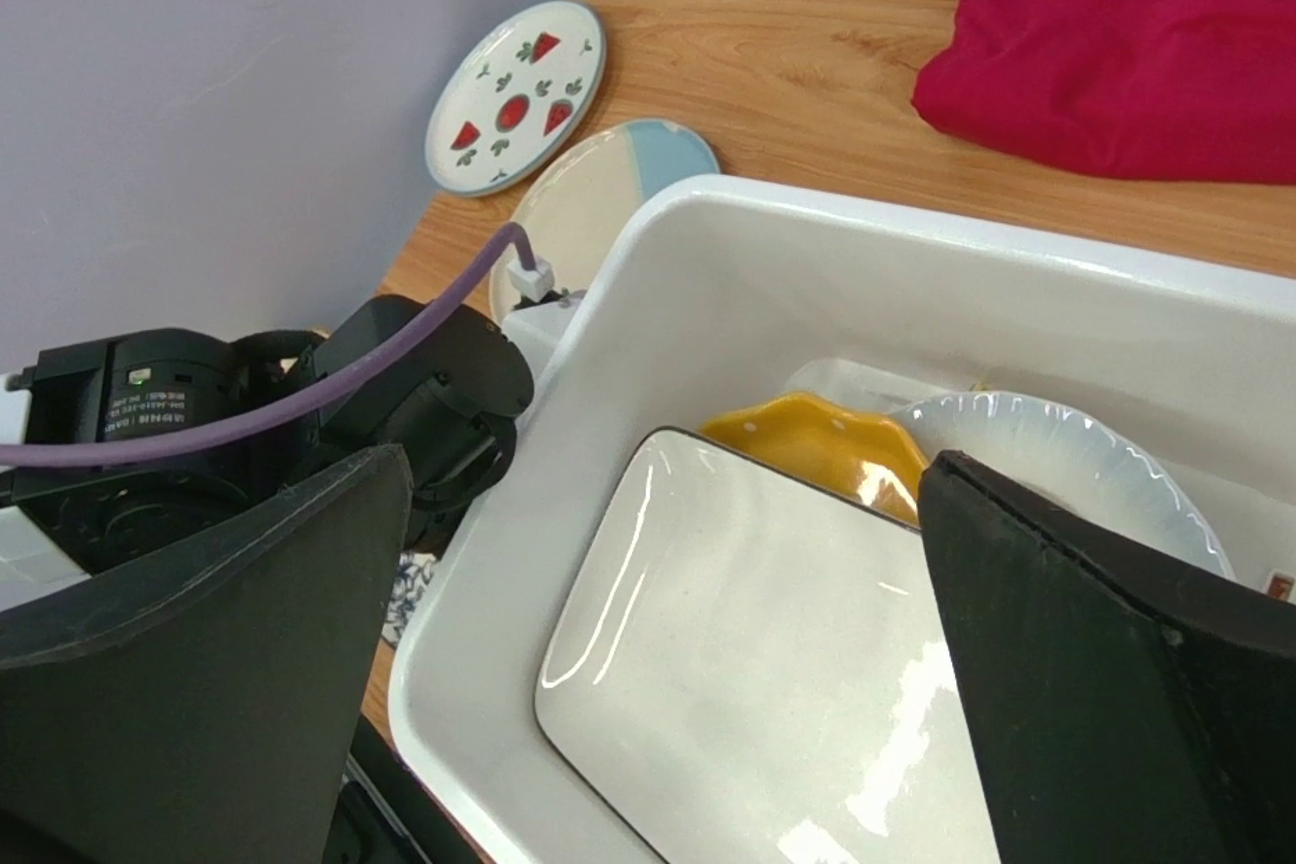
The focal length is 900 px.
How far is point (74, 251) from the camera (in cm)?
70.3
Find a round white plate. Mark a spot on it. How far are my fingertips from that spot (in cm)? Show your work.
Where the fingertips would meet: pixel (658, 465), depth ≈ 14.9 cm
Round white plate: pixel (510, 110), depth ≈ 80.6 cm
Ahead = object depth - fingertip depth = 80.6 - 14.9 = 65.7 cm
Right of the fingertips ≈ -13.6 cm
Down from the fingertips ≈ -24.4 cm
Distance = √(ahead² + right² + down²) = √(65.7² + (-13.6)² + (-24.4)²) = 71.4 cm
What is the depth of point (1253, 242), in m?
0.422
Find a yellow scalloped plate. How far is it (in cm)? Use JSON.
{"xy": [787, 438], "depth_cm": 42.6}
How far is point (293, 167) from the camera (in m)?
0.796
